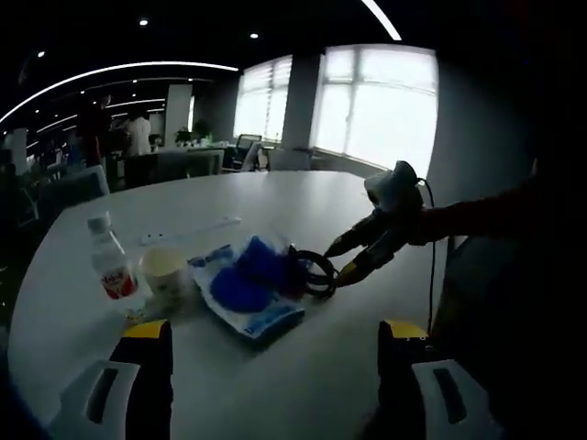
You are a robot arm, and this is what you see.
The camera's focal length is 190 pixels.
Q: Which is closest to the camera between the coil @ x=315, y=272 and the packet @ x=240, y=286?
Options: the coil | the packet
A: the packet
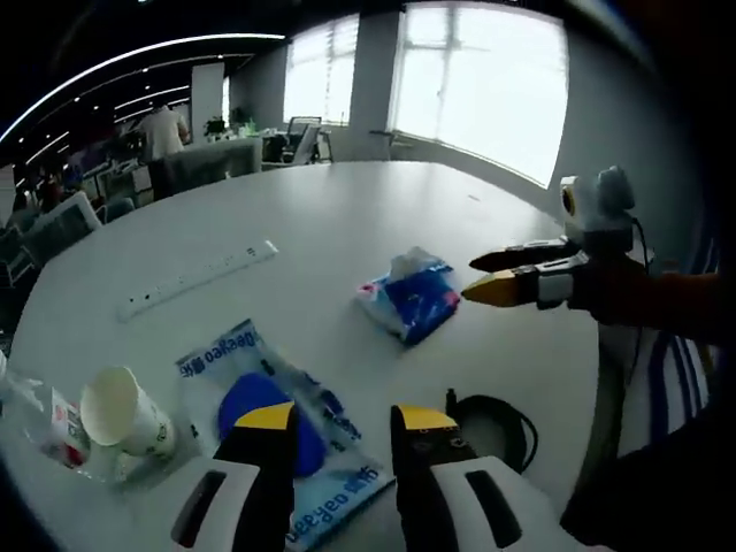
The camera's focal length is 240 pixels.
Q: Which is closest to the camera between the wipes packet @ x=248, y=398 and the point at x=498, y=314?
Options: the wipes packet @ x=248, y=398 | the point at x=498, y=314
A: the wipes packet @ x=248, y=398
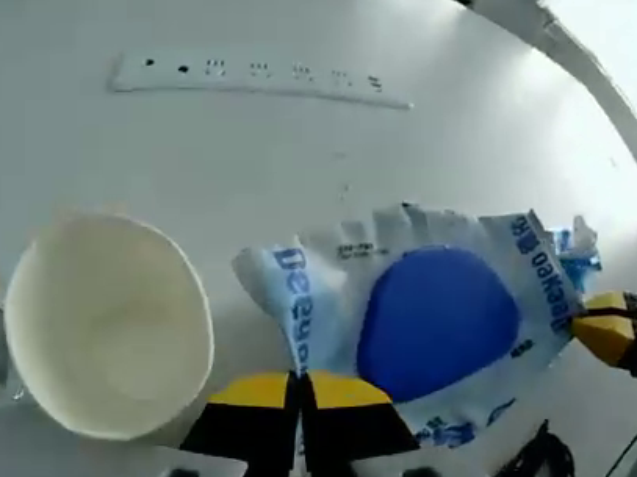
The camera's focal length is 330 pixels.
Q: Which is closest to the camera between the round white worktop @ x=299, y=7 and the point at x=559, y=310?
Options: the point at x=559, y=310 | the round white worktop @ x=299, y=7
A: the point at x=559, y=310
